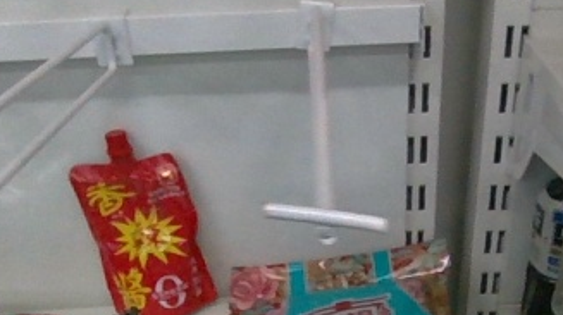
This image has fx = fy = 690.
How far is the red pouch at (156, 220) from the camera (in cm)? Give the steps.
True span ≈ 8.8 cm
Edges: (97, 242), (193, 208)
Span in the image = √((193 - 97)² + (242 - 208)²) = 102 px
Depth = focal length · true span / span in the image = 690 · 8.8 / 102 = 59.5 cm
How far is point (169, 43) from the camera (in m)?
0.49
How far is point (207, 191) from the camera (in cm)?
59.7
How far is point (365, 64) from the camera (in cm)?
55.4
